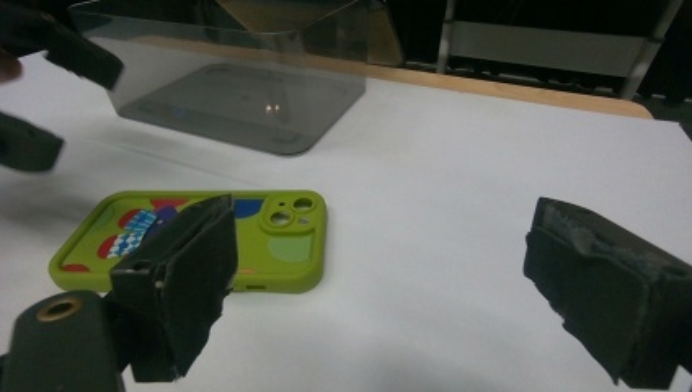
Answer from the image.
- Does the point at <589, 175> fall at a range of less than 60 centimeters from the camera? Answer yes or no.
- yes
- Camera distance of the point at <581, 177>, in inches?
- approx. 10.5 inches
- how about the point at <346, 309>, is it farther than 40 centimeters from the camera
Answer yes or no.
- no
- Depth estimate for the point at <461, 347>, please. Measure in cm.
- approx. 16.7 centimeters
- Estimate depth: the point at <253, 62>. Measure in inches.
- approx. 9.9 inches
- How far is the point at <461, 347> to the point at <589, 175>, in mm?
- approx. 189 millimeters
